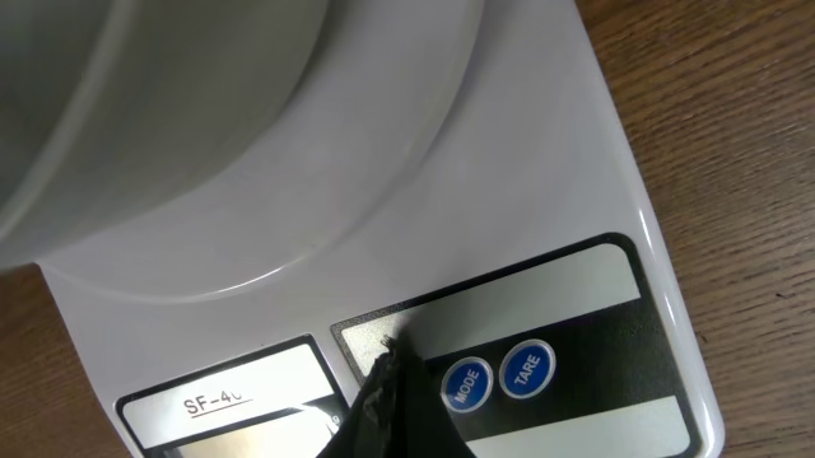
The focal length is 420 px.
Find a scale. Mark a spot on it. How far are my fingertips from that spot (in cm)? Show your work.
Where the fingertips would meet: at (404, 376), depth ≈ 9.5 cm
Scale: at (233, 299), depth ≈ 10.2 cm
Ahead = object depth − fingertip depth = 10.2 − 9.5 = 0.7 cm
Right of the fingertips ≈ -4.2 cm
Down from the fingertips ≈ -1.6 cm
Total distance = √(ahead² + right² + down²) = √(0.7² + (-4.2)² + (-1.6)²) = 4.5 cm
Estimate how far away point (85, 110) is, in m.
0.078
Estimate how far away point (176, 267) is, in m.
0.093
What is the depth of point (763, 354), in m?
0.097
